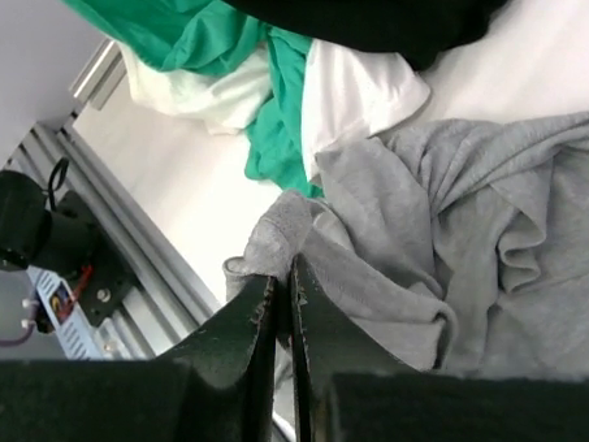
Between the surface at column 191, row 135 and the surface at column 70, row 170, which is at greater depth?
=> The surface at column 70, row 170
Of the surface at column 115, row 254 and the surface at column 64, row 190, which sits deeper in the scene?
=> The surface at column 64, row 190
Need depth of the surface at column 51, row 352 from the camera. Round it.
=> 23 inches
